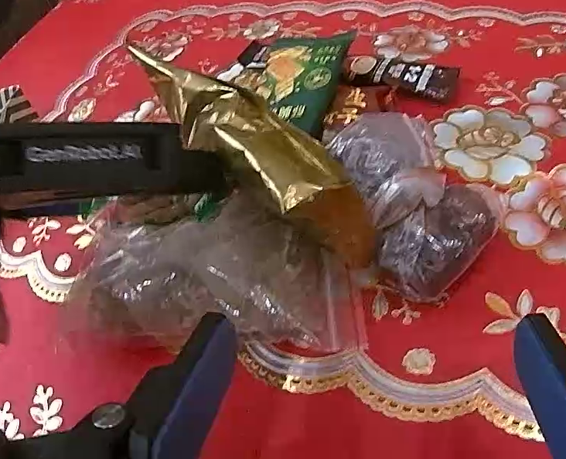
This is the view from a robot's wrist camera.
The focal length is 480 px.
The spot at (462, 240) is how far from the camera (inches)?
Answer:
Relative to the camera, the spot at (462, 240) sits at a depth of 6.6 inches.
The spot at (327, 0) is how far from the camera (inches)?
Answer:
Relative to the camera, the spot at (327, 0) sits at a depth of 13.6 inches.
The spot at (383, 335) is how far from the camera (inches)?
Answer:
Relative to the camera, the spot at (383, 335) sits at a depth of 7.2 inches.
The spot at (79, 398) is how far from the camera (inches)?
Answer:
Relative to the camera, the spot at (79, 398) sits at a depth of 8.0 inches.
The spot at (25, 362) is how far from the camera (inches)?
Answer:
Relative to the camera, the spot at (25, 362) sits at a depth of 8.8 inches.
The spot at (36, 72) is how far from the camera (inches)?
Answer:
Relative to the camera, the spot at (36, 72) sits at a depth of 16.8 inches.
